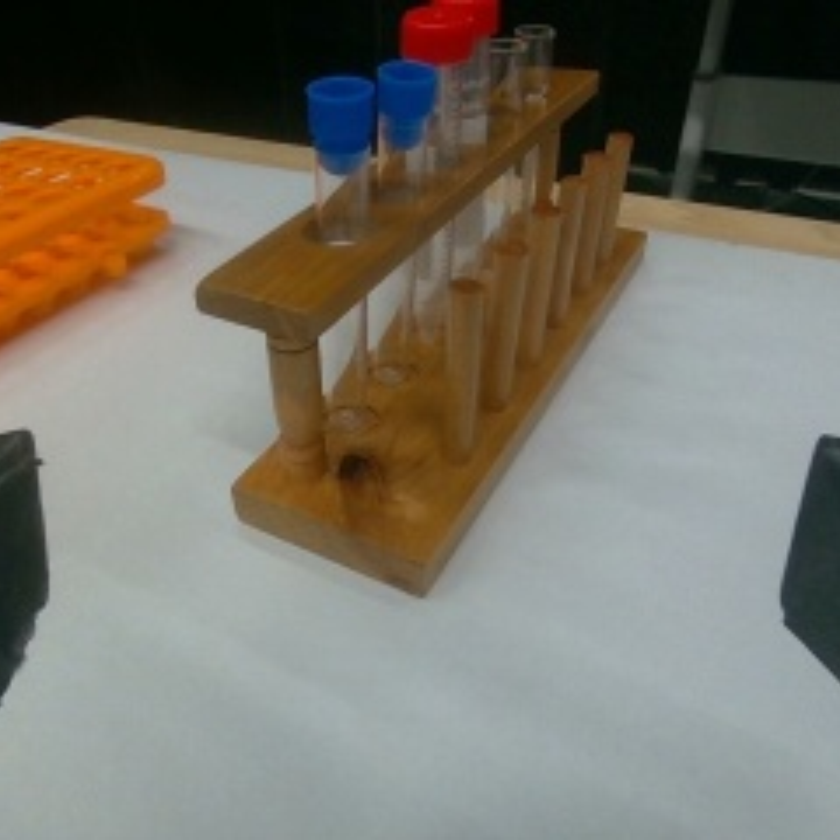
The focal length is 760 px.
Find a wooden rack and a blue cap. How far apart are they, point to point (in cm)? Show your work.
Wooden rack: pixel (369, 495), depth ≈ 22.9 cm
Blue cap: pixel (404, 78), depth ≈ 21.2 cm
Offset in the image plane ≈ 11.9 cm
Depth offset = 22.9 − 21.2 = 1.7 cm
Total distance = √(offset in the image plane² + depth offset²) = √(11.9² + 1.7²) = 12.0 cm
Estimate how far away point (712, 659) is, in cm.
19.3
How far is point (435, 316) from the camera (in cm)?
29.0
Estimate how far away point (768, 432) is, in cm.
26.0
